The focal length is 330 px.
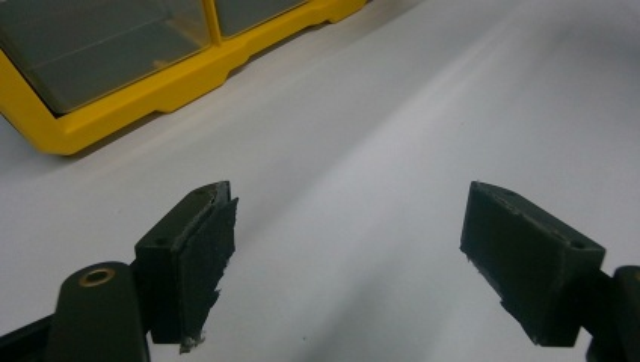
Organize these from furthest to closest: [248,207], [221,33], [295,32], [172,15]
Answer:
1. [295,32]
2. [221,33]
3. [172,15]
4. [248,207]

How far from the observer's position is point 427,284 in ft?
0.558

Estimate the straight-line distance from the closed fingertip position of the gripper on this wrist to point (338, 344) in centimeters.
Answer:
7.8

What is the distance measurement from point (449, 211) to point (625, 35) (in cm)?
31.8

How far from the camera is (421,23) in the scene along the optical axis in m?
0.337

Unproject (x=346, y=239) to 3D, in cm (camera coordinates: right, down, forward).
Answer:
(1.5, 3.3, 18.5)

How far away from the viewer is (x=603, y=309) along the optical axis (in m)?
0.066

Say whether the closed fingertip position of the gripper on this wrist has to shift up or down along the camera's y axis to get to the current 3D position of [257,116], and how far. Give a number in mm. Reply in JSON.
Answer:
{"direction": "up", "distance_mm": 55}

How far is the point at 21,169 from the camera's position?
0.207 meters

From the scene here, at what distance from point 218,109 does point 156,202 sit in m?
0.087

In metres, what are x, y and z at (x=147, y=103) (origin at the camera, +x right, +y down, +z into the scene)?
(-0.119, -0.054, 0.224)

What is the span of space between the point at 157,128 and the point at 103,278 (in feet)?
0.630

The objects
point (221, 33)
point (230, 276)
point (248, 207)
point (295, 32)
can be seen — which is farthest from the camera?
point (295, 32)

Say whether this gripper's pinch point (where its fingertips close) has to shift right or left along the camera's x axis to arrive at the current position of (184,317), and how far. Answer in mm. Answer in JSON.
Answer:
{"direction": "left", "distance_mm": 38}

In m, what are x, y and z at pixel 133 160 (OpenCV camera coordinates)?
(-0.123, -0.014, 0.215)

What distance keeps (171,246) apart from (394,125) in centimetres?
20.4

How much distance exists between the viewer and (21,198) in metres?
0.194

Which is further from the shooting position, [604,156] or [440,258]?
[604,156]

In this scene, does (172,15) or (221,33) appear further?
(221,33)

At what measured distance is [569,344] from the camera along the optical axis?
0.237 ft

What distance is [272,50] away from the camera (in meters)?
0.298

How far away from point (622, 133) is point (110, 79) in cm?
36.7

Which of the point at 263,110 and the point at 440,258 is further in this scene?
the point at 263,110

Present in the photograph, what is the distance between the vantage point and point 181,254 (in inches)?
2.64

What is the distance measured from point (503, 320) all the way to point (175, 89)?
9.74 inches

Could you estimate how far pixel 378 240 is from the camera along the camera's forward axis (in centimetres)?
18.5

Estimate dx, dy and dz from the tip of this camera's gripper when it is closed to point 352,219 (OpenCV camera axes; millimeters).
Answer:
(9, 15, 79)
